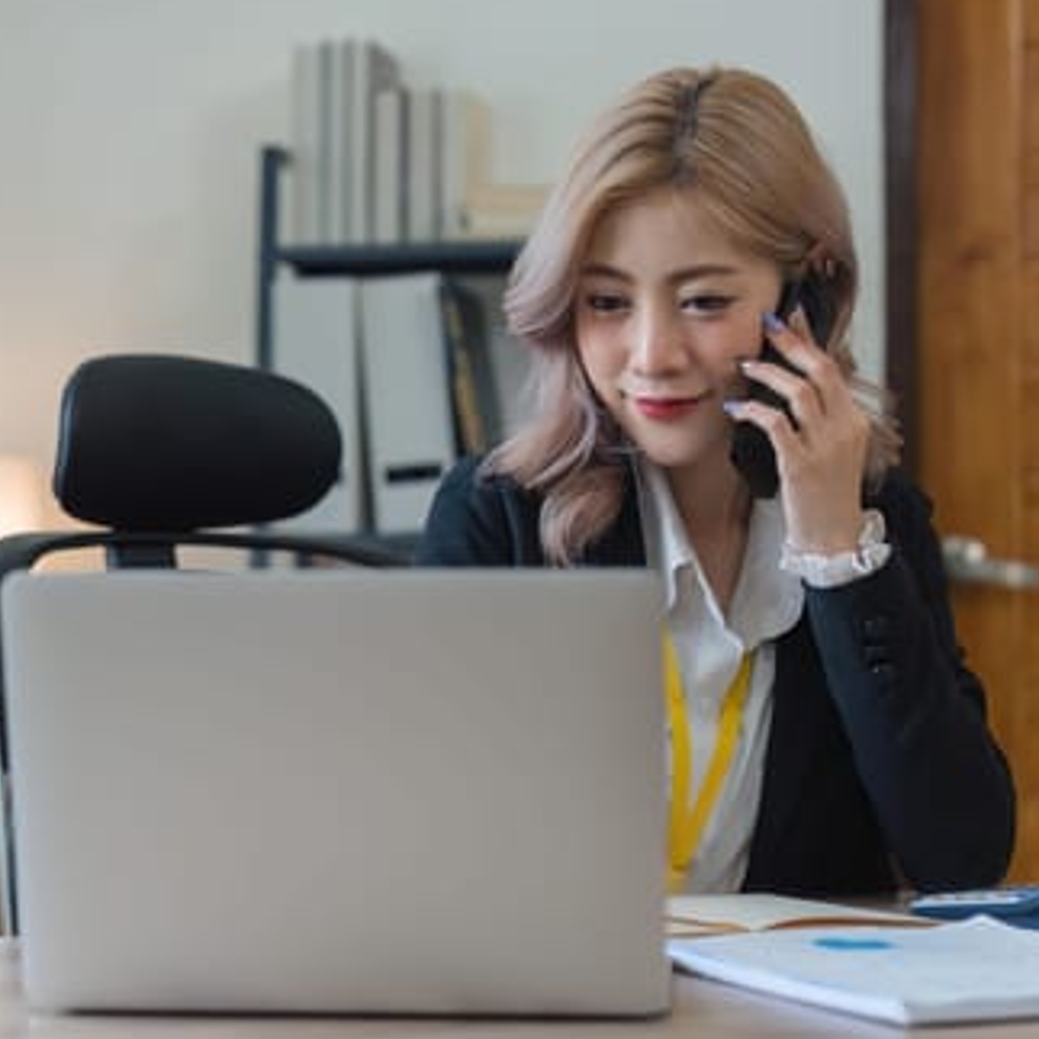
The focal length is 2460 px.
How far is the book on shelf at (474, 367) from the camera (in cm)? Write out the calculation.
Endpoints: (459, 276), (479, 454)
Real size ≈ 25.7 cm
Apparent size = sqrt((479 - 459)^2 + (454 - 276)^2) = 179 px
Distance from the camera = focal length * real size / apparent size = 2460 * 25.7 / 179 = 353.2 cm
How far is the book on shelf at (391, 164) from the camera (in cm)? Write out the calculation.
Endpoints: (393, 86), (391, 241)
Real size ≈ 23.0 cm
Apparent size = sqrt((393 - 391)^2 + (241 - 86)^2) = 155 px
Distance from the camera = focal length * real size / apparent size = 2460 * 23.0 / 155 = 365.0 cm
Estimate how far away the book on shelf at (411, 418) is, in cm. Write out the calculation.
Endpoints: (386, 277), (393, 527)
Real size ≈ 35.5 cm
Apparent size = sqrt((393 - 386)^2 + (527 - 277)^2) = 250 px
Distance from the camera = focal length * real size / apparent size = 2460 * 35.5 / 250 = 349.3 cm
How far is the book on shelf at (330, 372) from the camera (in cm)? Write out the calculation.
Endpoints: (310, 281), (321, 530)
Real size ≈ 35.9 cm
Apparent size = sqrt((321 - 310)^2 + (530 - 281)^2) = 249 px
Distance from the camera = focal length * real size / apparent size = 2460 * 35.9 / 249 = 354.7 cm
